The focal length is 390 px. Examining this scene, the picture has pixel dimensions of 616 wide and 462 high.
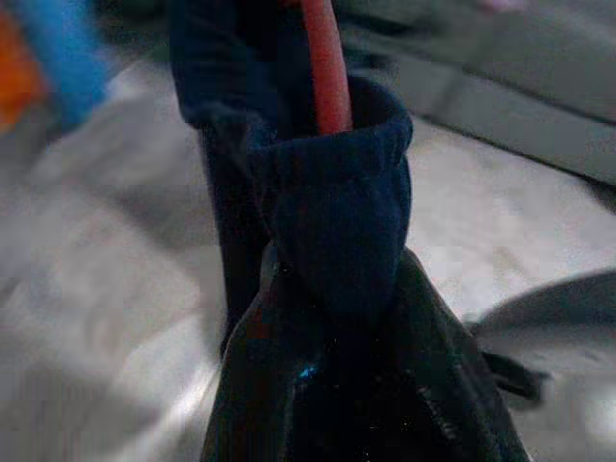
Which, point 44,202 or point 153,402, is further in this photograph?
point 44,202

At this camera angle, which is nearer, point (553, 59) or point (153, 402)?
point (153, 402)

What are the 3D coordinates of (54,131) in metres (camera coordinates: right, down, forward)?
(-0.604, -0.232, 0.913)

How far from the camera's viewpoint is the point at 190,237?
83.8cm

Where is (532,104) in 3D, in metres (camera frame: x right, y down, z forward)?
(0.537, -0.303, 0.936)

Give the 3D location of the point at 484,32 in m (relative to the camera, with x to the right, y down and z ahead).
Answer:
(0.368, -0.418, 0.819)

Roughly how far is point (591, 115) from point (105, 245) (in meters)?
1.142

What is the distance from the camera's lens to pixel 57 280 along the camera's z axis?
76.0 centimetres

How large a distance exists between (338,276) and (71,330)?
811mm

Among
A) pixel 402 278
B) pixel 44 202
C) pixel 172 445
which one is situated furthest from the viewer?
pixel 44 202

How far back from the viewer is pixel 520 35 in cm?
81.4

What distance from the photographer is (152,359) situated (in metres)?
0.702

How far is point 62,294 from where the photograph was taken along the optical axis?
2.455 feet

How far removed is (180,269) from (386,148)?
2.621 feet

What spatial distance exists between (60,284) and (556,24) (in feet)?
3.705

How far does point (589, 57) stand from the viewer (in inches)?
32.49

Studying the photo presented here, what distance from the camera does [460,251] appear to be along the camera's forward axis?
0.935m

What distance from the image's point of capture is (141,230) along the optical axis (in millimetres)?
828

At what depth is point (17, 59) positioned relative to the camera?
0.873 metres

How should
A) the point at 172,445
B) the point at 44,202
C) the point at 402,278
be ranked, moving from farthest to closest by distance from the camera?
the point at 44,202 → the point at 172,445 → the point at 402,278

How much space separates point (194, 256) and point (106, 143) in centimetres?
36.5

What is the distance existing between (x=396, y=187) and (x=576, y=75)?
103.6cm
